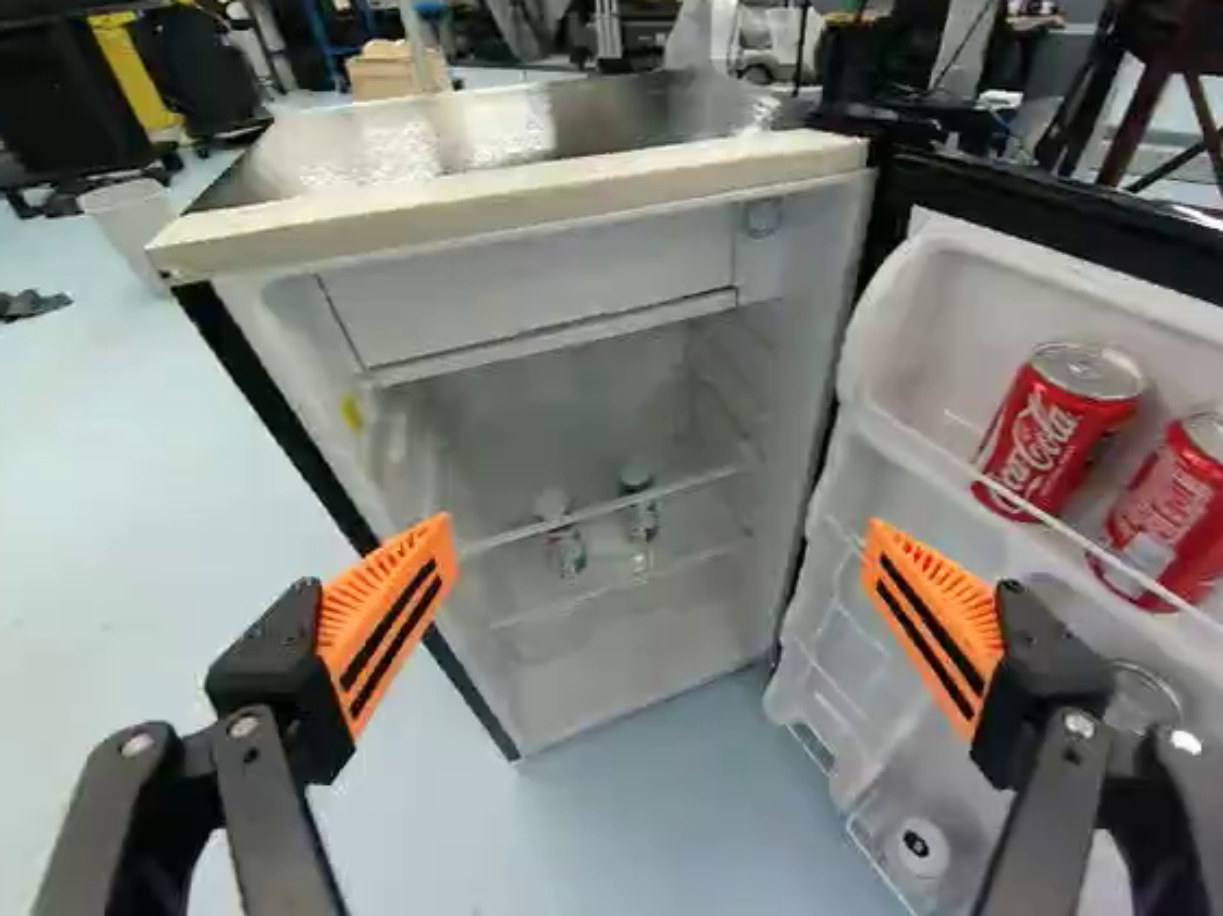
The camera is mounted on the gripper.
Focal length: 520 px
Tell me the distance from the viewpoint to the fridge. Give it in cm. Just the number. Answer: 37
Tell me the distance from the viewpoint to the red can near x=1076, y=392. Give it in cm. Just the number. Answer: 26
From end to end, how long is the red can near x=1076, y=392? Give it in cm. Just the number. Answer: 9
